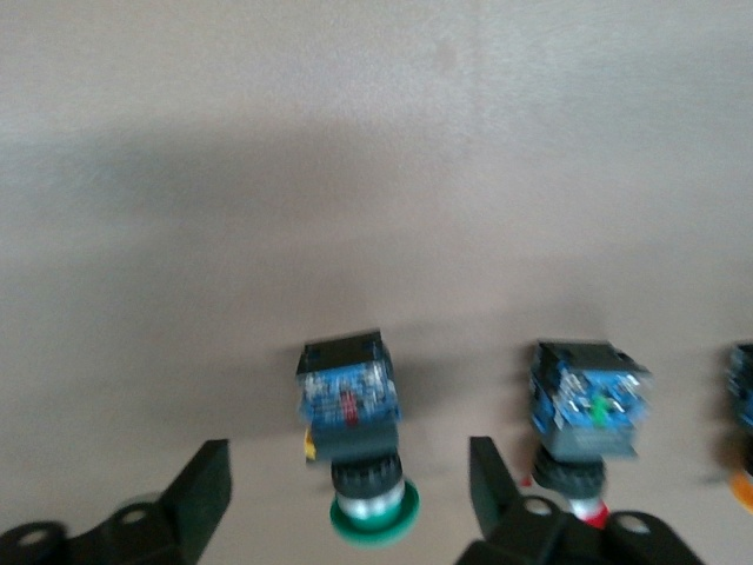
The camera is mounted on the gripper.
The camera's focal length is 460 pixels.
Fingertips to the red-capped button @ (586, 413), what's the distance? 9.2 cm
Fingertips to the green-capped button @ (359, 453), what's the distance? 0.6 cm
